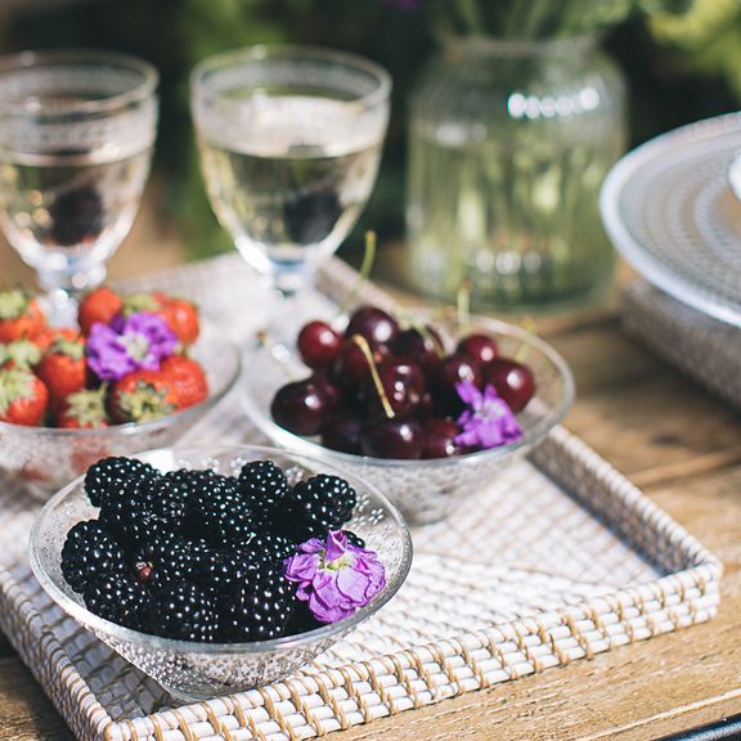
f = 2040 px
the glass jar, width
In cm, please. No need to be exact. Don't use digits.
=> Nine centimetres.
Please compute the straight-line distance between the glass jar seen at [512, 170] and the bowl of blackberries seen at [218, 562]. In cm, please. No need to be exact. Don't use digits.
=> Thirty-seven centimetres.
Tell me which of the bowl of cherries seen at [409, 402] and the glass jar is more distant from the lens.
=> The glass jar.
